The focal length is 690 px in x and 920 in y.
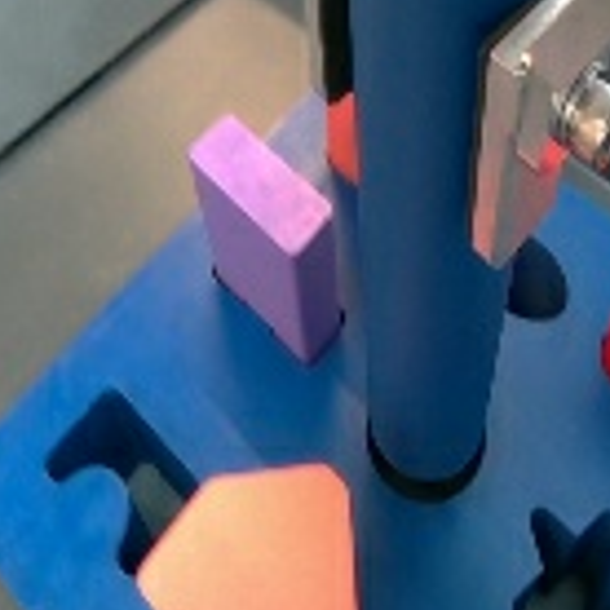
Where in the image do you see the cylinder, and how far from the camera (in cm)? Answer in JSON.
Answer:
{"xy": [426, 170], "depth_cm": 13.6}

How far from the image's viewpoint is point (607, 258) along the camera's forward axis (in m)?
0.271

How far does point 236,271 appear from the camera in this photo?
0.868ft

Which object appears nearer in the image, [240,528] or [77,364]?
[240,528]

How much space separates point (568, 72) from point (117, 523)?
19.5 centimetres

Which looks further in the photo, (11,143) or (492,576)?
(11,143)

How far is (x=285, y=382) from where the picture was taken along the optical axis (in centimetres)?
26.1

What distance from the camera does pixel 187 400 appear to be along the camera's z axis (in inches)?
10.27

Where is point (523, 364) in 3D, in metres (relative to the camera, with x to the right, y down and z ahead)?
(0.083, 0.017, 0.254)

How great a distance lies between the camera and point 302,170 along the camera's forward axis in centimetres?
30.7

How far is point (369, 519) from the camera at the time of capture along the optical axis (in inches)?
9.26

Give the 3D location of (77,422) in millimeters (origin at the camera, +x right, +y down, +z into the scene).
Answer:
(-81, 31, 262)

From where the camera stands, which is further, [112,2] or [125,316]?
[112,2]

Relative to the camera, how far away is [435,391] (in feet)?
0.621

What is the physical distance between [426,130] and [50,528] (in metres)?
0.177

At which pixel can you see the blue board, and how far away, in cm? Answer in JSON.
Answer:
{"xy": [444, 607], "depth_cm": 22.0}

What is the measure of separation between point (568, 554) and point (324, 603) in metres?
0.106

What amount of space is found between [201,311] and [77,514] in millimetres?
70

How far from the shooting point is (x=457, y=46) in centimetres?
11.5
